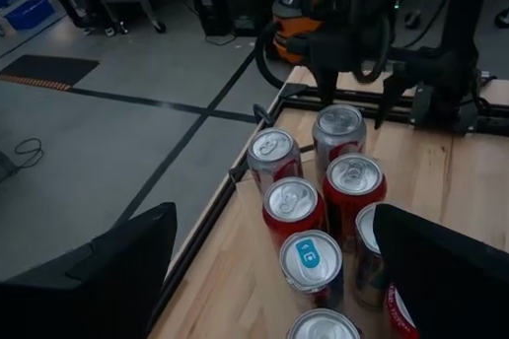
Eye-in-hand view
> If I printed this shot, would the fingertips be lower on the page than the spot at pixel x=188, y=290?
No.
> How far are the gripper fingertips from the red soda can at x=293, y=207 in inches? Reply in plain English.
approx 8.4 inches
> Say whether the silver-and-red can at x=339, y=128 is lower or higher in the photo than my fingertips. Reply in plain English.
In the photo, the silver-and-red can at x=339, y=128 appears higher than the fingertips.
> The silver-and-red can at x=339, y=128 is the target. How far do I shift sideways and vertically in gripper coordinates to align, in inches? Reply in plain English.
Shift 3.8 inches to the right and 1.3 inches down.
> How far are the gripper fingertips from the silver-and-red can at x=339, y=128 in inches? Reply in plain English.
approx 11.4 inches
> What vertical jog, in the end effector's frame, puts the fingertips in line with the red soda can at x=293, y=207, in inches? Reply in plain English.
The gripper's vertical error to the red soda can at x=293, y=207, expressed in its own frame, is 3.7 inches down.
